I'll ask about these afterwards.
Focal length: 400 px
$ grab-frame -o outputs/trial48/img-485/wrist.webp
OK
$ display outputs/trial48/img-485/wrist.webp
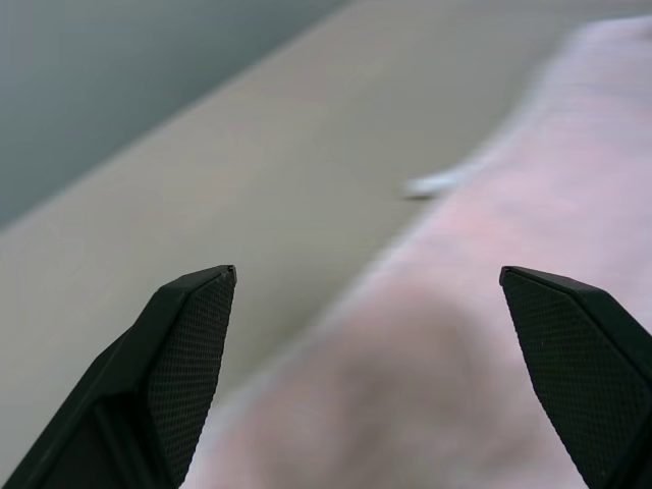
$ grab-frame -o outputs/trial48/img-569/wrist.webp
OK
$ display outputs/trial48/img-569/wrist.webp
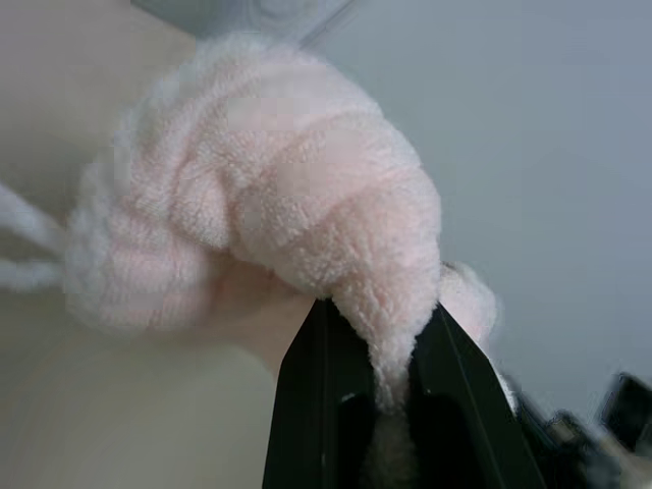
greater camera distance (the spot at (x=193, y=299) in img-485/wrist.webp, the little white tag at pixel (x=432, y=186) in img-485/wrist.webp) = little white tag at pixel (x=432, y=186) in img-485/wrist.webp
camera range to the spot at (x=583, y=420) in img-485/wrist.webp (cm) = 7.2
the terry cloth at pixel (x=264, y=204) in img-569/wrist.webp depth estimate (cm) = 7.5
